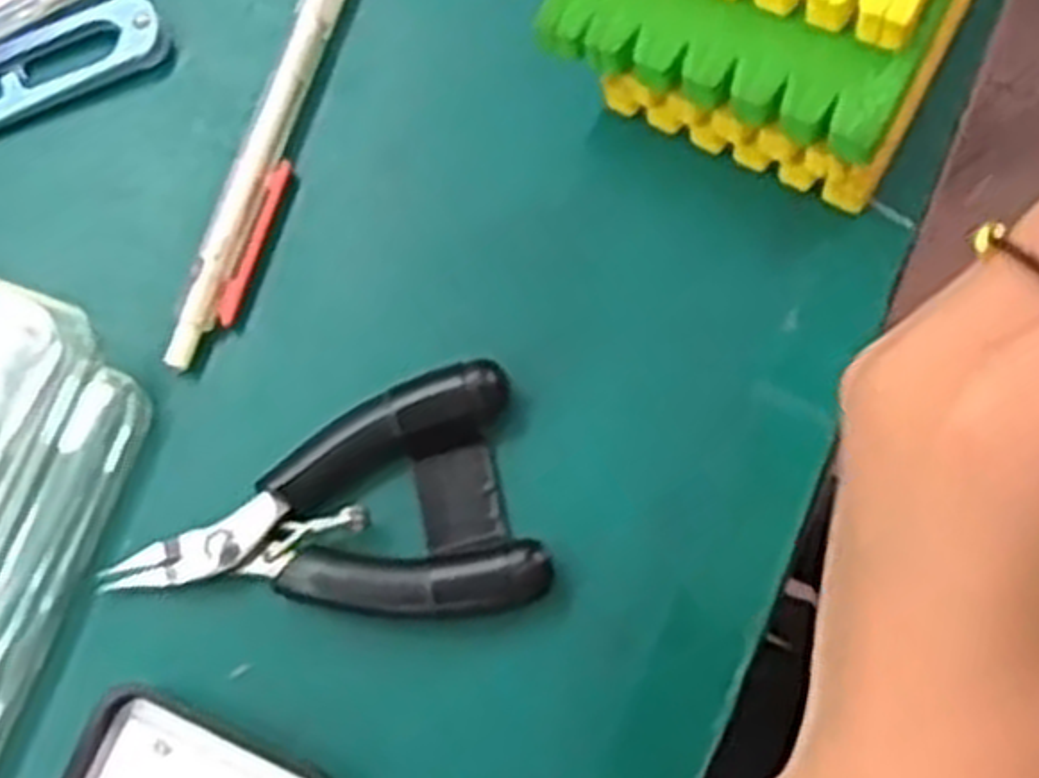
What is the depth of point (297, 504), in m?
0.30
